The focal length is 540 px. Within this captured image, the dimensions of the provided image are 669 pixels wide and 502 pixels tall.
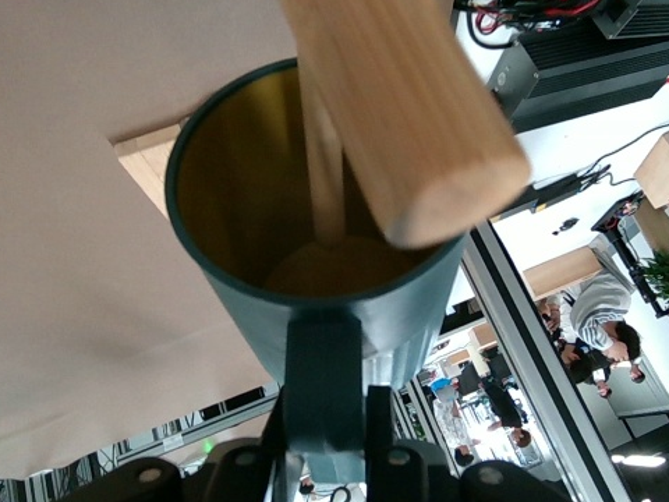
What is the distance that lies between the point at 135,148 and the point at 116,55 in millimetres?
99

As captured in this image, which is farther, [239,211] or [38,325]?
[38,325]

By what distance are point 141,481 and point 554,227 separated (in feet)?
4.624

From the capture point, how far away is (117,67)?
408mm

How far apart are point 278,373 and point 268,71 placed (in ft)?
0.308

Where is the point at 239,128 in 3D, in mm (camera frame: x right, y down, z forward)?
(-28, -36, 162)

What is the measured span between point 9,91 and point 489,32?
431 mm

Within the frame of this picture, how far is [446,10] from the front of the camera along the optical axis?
1.569ft

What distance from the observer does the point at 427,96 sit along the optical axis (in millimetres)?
76

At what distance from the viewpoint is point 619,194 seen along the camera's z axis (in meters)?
1.328

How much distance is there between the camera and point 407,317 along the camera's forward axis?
137 mm

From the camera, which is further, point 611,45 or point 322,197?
point 611,45

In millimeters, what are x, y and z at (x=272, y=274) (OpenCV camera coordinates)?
(-24, 9, 217)

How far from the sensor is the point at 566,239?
1560 millimetres

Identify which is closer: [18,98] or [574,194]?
[18,98]

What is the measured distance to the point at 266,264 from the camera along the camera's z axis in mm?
211

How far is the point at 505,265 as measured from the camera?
22.24 inches

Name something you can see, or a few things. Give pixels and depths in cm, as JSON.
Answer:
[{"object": "cup", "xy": [266, 310], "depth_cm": 12.5}, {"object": "thin peg", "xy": [321, 156], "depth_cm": 14.3}, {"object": "round post", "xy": [390, 101], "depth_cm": 7.7}]
